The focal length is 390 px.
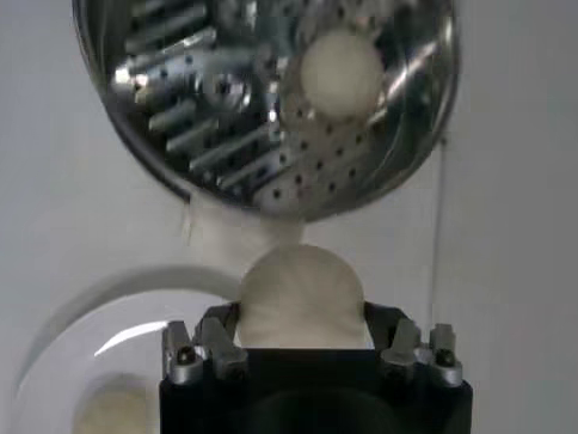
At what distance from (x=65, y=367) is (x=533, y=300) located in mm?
627

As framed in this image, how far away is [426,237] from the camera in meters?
0.56

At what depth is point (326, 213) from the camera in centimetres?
28.2

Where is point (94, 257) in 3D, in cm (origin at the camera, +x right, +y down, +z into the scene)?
(-21.9, 4.6, 43.6)

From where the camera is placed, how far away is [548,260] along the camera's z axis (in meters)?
0.59

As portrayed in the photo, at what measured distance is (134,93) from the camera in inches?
12.57

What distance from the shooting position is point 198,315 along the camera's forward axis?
44.4cm

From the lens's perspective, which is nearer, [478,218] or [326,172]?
[326,172]

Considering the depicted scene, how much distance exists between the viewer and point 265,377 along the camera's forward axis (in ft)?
0.49

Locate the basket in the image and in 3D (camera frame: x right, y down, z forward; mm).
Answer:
(257, 95), at (-28, -108, 349)

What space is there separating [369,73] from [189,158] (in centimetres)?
16.8

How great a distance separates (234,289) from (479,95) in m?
0.45

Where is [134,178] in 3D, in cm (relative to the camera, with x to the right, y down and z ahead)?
(-18.1, -4.4, 45.3)

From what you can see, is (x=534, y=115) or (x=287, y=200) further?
(x=534, y=115)

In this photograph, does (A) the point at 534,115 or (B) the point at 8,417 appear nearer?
(B) the point at 8,417

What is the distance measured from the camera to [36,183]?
425 mm

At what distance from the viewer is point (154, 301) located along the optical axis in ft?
1.41

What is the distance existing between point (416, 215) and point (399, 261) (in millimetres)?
69
